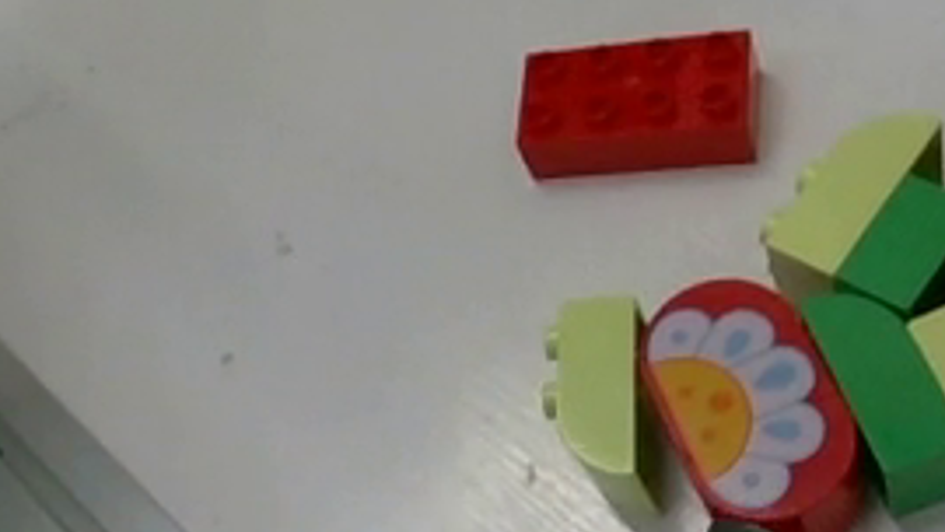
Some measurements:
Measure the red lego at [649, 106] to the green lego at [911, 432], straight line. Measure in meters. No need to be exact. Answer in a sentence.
The actual distance between the red lego at [649, 106] and the green lego at [911, 432] is close to 0.12 meters.

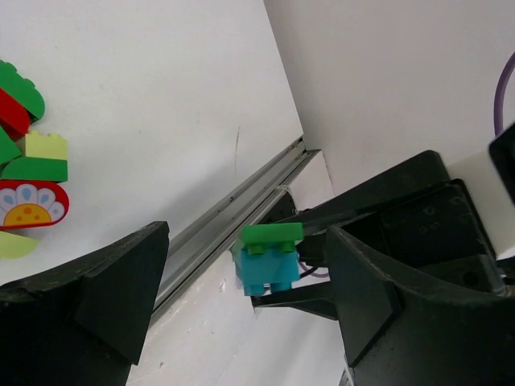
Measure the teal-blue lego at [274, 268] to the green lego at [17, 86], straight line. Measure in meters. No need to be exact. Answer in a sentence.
The actual distance between the teal-blue lego at [274, 268] and the green lego at [17, 86] is close to 0.25 meters.

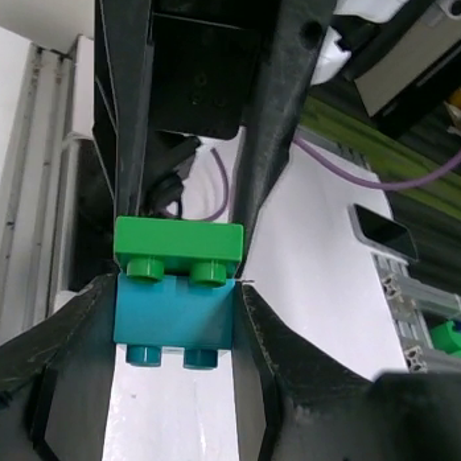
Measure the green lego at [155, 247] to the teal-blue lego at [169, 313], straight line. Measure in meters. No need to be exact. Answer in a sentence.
The actual distance between the green lego at [155, 247] and the teal-blue lego at [169, 313] is close to 0.02 meters.

